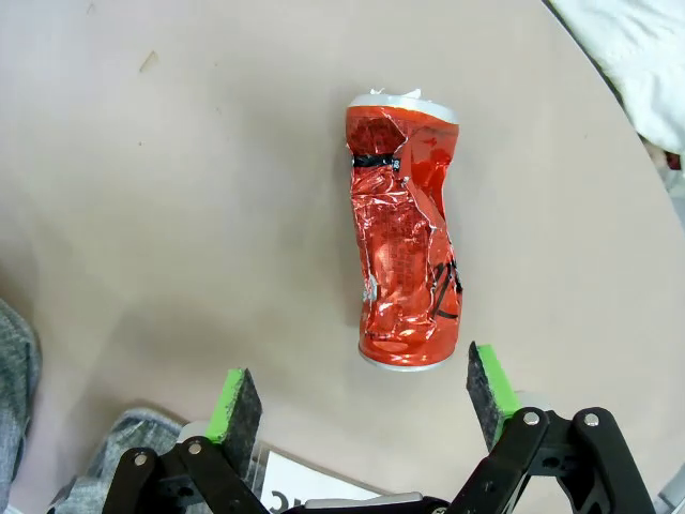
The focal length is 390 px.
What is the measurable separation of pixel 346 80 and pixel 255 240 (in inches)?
3.68

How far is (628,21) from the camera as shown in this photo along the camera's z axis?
0.188 metres

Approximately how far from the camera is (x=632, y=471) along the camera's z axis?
0.061m

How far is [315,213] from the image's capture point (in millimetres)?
197

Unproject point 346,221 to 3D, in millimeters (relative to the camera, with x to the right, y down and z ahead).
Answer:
(2, -22, 201)

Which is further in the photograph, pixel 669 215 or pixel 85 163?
pixel 669 215

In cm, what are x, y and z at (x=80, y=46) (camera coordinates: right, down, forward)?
(-13.8, -11.4, 14.9)

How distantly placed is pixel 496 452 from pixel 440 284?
0.338 feet

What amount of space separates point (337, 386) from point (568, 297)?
6.75 inches

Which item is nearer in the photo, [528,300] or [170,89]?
[170,89]

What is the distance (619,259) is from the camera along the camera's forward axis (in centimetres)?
24.5

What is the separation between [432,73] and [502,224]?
0.096 metres

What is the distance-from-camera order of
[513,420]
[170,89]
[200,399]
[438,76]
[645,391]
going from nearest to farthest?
[513,420]
[170,89]
[438,76]
[200,399]
[645,391]

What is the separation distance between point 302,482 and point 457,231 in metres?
0.186

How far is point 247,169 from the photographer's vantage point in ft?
0.607

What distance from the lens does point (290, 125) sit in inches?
7.20

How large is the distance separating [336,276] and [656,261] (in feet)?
0.910

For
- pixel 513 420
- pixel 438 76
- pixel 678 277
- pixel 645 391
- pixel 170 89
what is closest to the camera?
pixel 513 420

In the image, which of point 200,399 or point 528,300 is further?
point 528,300

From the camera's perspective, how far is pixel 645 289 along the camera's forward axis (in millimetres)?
262

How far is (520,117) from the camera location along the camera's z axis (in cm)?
20.2

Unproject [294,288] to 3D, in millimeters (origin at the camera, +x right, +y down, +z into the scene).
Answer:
(-26, 14, 206)

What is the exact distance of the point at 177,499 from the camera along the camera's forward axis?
89 mm
